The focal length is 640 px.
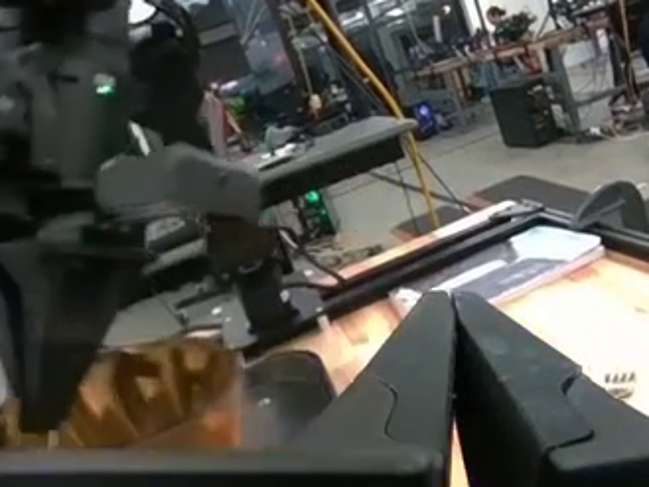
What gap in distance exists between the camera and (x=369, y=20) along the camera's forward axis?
5.226 m

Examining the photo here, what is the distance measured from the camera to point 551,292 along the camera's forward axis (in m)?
0.627

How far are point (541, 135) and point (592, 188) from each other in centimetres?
133.7

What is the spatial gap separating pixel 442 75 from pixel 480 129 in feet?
1.973

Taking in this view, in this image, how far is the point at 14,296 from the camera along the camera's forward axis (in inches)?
10.18

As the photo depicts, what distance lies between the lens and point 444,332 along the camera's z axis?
86mm

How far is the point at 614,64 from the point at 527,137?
0.823 meters

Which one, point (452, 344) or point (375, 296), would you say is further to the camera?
point (375, 296)

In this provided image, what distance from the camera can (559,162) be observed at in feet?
13.387

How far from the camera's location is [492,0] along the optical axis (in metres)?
5.127

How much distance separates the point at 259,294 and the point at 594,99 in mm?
4297

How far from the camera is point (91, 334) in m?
0.274

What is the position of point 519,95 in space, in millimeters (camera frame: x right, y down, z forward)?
(1481, -1118, 4647)

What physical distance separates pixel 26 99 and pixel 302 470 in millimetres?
252

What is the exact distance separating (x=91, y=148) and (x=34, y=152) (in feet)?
0.078

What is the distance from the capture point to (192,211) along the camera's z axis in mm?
225

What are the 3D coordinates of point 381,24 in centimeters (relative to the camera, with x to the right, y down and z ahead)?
(49.0, -184.9, 527.4)

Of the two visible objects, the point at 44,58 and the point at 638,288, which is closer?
the point at 44,58

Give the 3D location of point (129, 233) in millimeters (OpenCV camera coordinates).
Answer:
(-76, -4, 262)

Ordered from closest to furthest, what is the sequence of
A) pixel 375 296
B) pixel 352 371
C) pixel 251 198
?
pixel 251 198 → pixel 352 371 → pixel 375 296

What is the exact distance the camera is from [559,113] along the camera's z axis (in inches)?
180.68

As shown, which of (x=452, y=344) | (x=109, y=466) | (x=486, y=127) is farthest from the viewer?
(x=486, y=127)

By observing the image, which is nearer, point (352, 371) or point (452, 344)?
point (452, 344)
